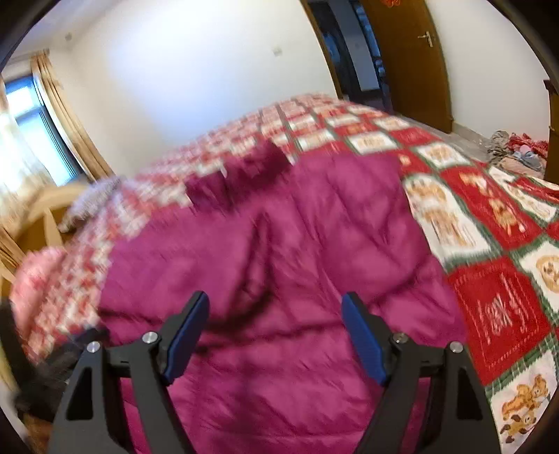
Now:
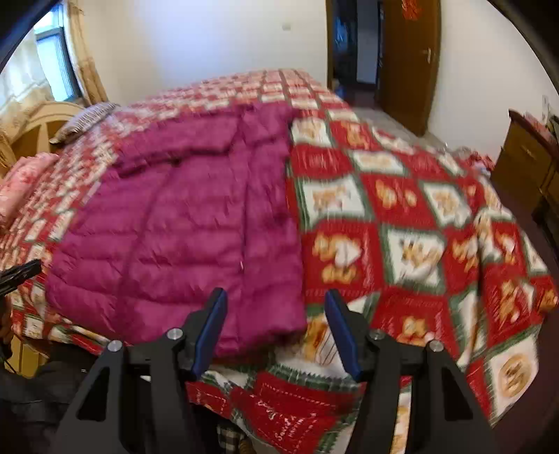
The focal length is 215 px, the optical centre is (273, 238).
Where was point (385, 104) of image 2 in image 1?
[401, 107]
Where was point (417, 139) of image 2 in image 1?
[448, 136]
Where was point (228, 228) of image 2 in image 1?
out of view
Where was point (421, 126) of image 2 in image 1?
[446, 120]
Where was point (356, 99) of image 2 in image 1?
hidden
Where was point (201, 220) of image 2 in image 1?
out of view
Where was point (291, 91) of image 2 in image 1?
[332, 124]
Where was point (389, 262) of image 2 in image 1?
out of view
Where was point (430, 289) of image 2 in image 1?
out of view
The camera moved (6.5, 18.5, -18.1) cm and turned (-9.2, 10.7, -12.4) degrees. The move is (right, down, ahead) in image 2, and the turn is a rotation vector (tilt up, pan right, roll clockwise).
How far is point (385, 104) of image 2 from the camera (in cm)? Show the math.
Same point in image 1: (401, 107)
Lens distortion: too large to triangulate
Depth: about 206.5 cm
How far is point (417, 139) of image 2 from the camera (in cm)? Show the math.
Same point in image 1: (448, 136)
Lens distortion: too large to triangulate
Depth: about 161.0 cm
